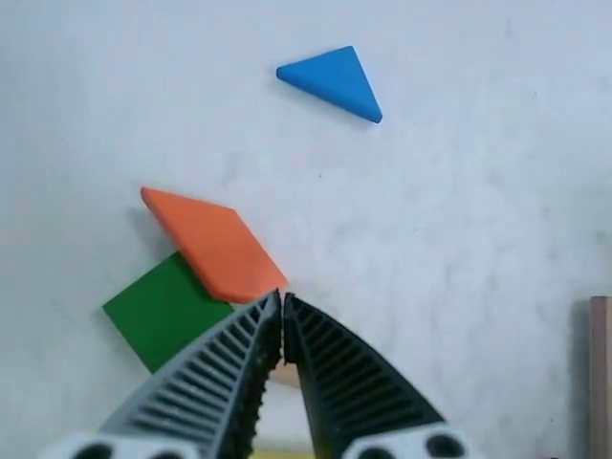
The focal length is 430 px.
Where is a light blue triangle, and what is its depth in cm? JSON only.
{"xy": [335, 82], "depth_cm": 17.3}
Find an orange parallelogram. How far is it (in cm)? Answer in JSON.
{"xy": [212, 243], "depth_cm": 15.3}
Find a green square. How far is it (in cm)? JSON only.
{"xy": [161, 311], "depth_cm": 15.2}
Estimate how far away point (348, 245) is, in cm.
17.0
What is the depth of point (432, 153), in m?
0.180
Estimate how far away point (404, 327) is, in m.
0.167
